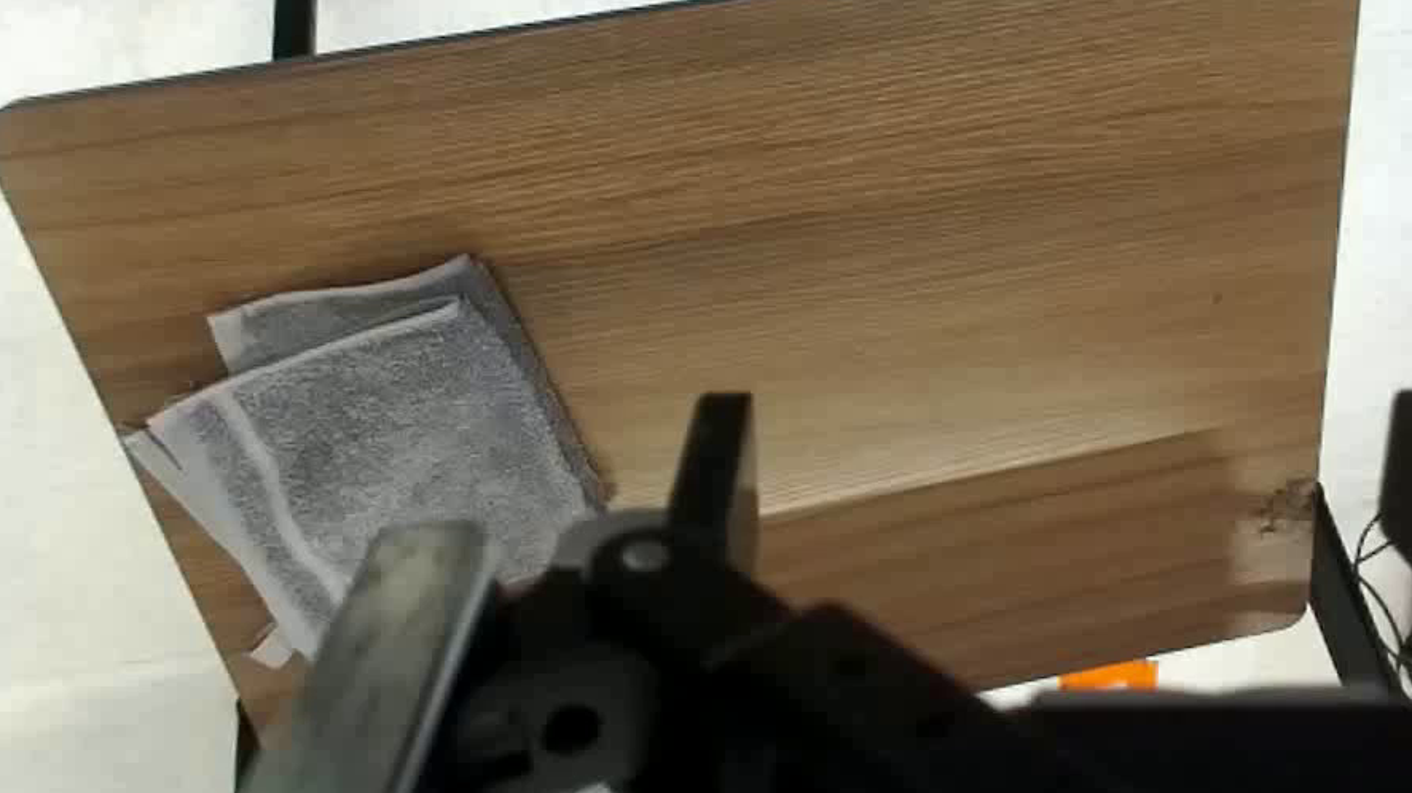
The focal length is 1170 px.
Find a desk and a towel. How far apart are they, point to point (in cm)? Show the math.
Desk: pixel (894, 177), depth ≈ 55.5 cm
Towel: pixel (384, 432), depth ≈ 53.9 cm
Difference in the image plane ≈ 26.4 cm
Depth difference = 55.5 - 53.9 = 1.6 cm
Distance = √(difference in the image plane² + depth difference²) = √(26.4² + 1.6²) = 26.4 cm
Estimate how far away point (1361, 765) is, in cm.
8.8
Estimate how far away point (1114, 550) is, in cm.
67.9
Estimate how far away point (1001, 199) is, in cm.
56.9
